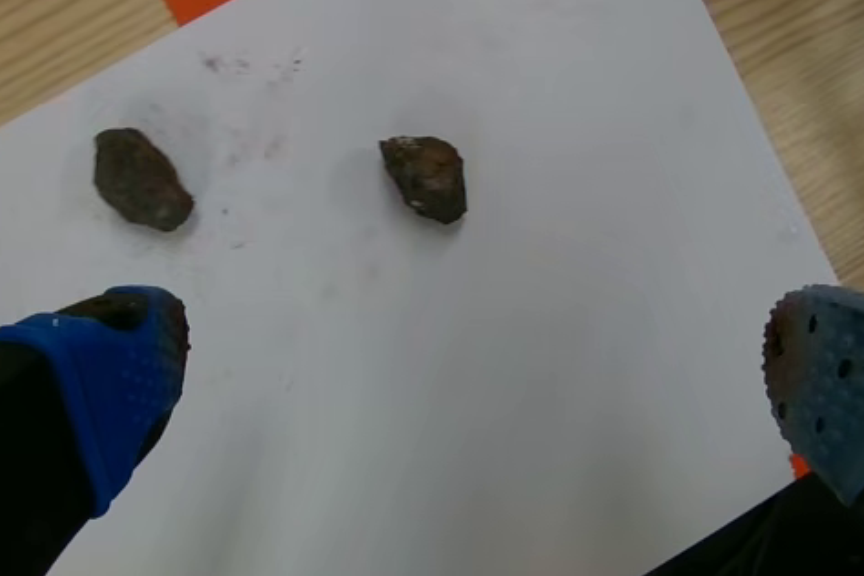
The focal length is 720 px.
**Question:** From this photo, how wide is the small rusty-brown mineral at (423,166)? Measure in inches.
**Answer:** 0.7 inches

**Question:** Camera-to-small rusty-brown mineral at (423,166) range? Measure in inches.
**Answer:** 7.4 inches

